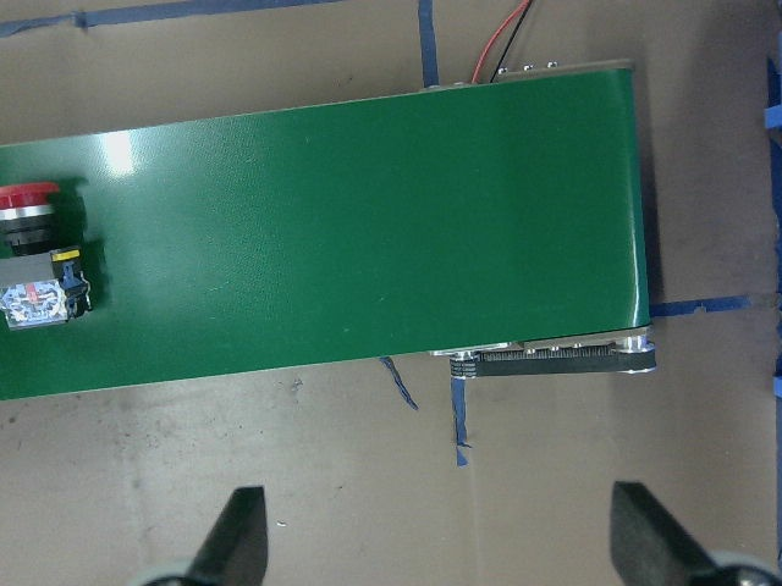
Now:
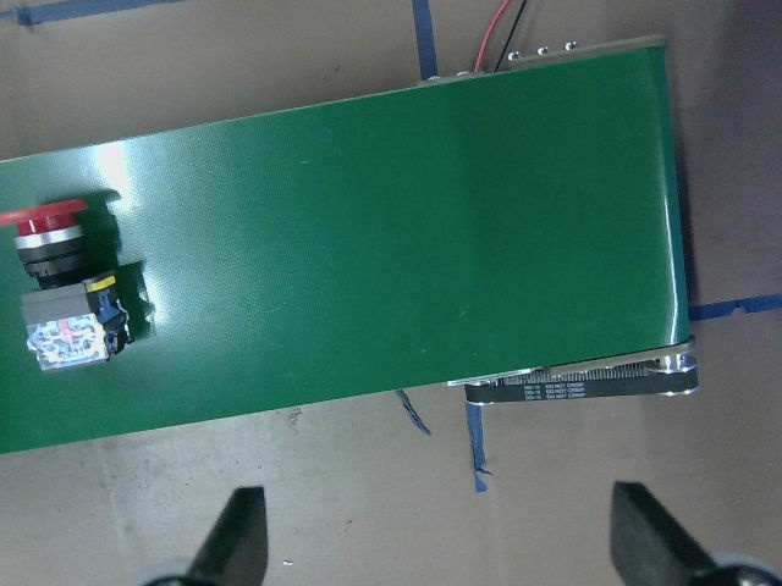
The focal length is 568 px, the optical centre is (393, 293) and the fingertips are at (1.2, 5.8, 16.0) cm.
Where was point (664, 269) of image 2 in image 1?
[628, 261]
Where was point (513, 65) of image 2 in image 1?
[501, 78]
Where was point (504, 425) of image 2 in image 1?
[485, 402]
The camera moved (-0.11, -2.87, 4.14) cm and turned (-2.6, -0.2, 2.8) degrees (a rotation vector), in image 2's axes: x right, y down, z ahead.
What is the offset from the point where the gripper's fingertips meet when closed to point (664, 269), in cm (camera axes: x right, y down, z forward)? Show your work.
Match in image 1: (628, 261)
Lens distortion: small
With the camera's turn undone = (628, 261) rotated by (2.6, 0.2, -2.8) degrees = (629, 223)
Parallax in y = 223 − 269 = -46 px
Pixels from centre = 223 − 293 = -70 px
Depth = (focal length × move down − pixels from centre × move ahead) / parallax = (568 × (-2.87) − (-70) × 4.14) / (-46) = (-1630.16 − (-289.8)) / (-46) = -1340.36 / (-46) = 29.1 cm
Right of the camera = (x − centre x) × depth / focal length = (664 − 393) × 29.1 / 568 = 13.9 cm
Down from the camera = (y − centre y) × depth / focal length = (269 − 293) × 29.1 / 568 = -1.2 cm
Offset = (right, down, depth) − fingertips = (13.9, -1.2, 29.1) − (1.2, 5.8, 16.0) = (12.7, -7.0, 13.1) cm
Between the fingers? no
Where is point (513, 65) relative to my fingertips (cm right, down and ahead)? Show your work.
Match in image 1: (501, 78)
Lens distortion: small
With the camera's turn undone = (501, 78) rotated by (2.6, 0.2, -2.8) degrees = (494, 43)
Parallax in y = 43 − 65 = -22 px
Pixels from centre = 43 − 293 = -250 px
Depth = (focal length × move down − pixels from centre × move ahead) / parallax = (568 × (-2.87) − (-250) × 4.14) / (-22) = (-1630.16 − (-1035)) / (-22) = -595.16 / (-22) = 27.1 cm
Right of the camera = (x − centre x) × depth / focal length = (513 − 393) × 27.1 / 568 = 5.7 cm
Down from the camera = (y − centre y) × depth / focal length = (65 − 293) × 27.1 / 568 = -10.9 cm
Offset = (right, down, depth) − fingertips = (5.7, -10.9, 27.1) − (1.2, 5.8, 16.0) = (4.5, -16.7, 11.1) cm
Between the fingers? no
